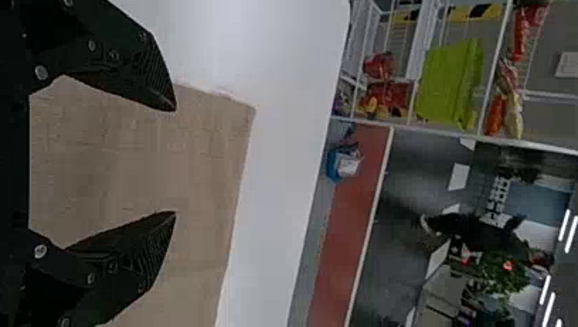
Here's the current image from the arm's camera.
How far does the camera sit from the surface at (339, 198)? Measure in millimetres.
The camera is 2471 mm from the surface at (339, 198).
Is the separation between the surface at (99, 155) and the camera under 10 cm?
no
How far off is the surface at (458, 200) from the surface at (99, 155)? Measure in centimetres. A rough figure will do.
approx 788 cm
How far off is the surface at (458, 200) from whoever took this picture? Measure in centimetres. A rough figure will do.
The surface at (458, 200) sits about 699 cm away.
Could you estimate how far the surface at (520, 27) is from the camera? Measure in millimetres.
About 1136 mm.
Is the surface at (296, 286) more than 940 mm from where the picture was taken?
yes
